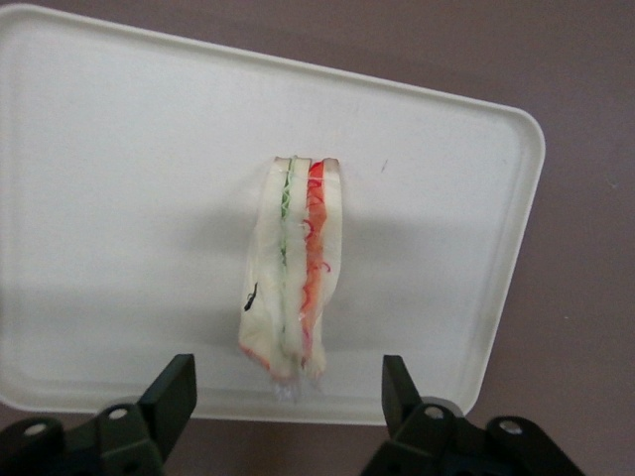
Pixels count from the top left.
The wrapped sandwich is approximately six centimetres in width.
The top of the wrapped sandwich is six centimetres above the tabletop.
